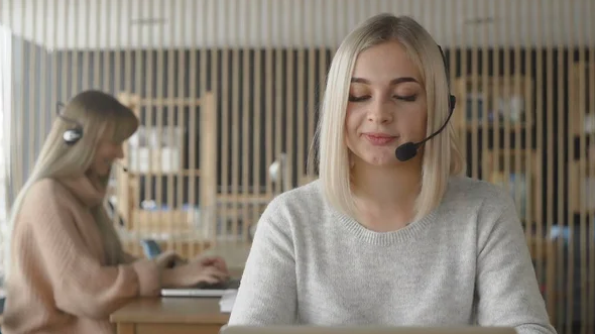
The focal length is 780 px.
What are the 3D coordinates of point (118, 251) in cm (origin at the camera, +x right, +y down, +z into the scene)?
(-63, 30, 274)

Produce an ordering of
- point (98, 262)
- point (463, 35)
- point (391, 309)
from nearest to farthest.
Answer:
point (391, 309), point (98, 262), point (463, 35)

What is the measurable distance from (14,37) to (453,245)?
4105 millimetres

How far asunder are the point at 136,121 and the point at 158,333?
0.87 metres

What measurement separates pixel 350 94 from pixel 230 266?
2179 millimetres

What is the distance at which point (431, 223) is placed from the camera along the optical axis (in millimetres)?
1255

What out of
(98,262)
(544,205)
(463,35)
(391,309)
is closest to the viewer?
(391,309)

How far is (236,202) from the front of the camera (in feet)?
16.0

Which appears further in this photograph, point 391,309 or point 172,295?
point 172,295

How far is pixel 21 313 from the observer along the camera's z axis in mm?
2417

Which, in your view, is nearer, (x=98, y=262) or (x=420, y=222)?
(x=420, y=222)

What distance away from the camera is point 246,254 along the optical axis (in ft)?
12.8

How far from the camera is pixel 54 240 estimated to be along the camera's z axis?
237 centimetres

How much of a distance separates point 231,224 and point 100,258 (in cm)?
274

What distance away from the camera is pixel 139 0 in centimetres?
462

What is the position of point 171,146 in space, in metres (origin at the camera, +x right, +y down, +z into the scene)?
(-0.79, -0.13, 4.93)

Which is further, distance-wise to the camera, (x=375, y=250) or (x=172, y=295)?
(x=172, y=295)

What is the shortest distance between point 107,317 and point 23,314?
0.83 ft

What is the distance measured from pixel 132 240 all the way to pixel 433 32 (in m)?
2.21

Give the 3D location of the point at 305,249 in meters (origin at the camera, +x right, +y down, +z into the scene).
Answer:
(0.01, 0.13, 1.26)

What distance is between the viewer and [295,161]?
7.53m

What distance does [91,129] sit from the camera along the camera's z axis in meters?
2.53

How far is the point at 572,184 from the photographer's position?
5.06m
